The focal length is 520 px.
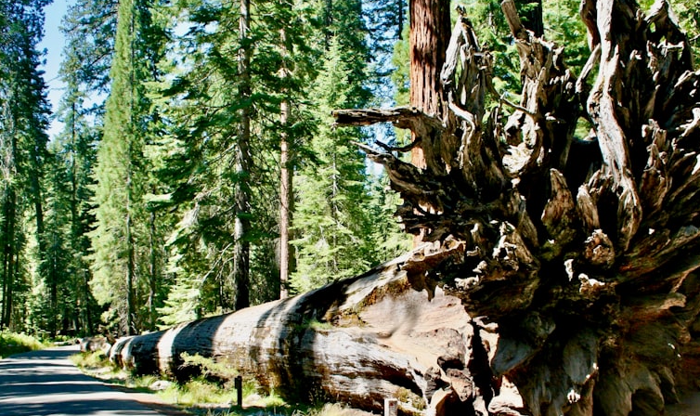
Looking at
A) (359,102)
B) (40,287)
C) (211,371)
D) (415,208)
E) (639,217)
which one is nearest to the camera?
(639,217)

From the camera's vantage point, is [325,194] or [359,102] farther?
[359,102]

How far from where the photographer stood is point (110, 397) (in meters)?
9.90

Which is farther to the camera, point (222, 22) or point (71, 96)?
point (71, 96)

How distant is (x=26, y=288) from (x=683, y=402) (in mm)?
60232

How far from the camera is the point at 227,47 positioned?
16.2 meters

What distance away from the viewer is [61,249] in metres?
50.0

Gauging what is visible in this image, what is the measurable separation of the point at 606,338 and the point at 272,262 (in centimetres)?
1919

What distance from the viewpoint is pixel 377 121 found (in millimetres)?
5491

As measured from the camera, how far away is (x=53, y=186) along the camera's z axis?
5211 centimetres

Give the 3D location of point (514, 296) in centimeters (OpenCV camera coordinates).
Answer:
(171, 92, 535)

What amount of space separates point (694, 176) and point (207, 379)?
9966mm

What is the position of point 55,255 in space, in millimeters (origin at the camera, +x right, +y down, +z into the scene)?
(-26908, 4365, 49095)

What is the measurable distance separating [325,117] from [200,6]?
10.1m

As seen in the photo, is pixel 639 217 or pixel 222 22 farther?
pixel 222 22

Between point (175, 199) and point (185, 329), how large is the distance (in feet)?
15.1

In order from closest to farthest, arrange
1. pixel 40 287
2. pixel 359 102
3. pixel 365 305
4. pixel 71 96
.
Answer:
1. pixel 365 305
2. pixel 359 102
3. pixel 71 96
4. pixel 40 287

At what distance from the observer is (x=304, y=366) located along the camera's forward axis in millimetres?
8702

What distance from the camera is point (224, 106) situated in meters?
15.5

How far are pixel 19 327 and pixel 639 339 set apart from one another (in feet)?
174

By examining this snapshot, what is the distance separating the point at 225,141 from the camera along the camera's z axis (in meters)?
16.1

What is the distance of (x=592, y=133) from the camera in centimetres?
651

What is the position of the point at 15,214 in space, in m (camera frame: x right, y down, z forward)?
(-24.72, 0.51, 39.83)
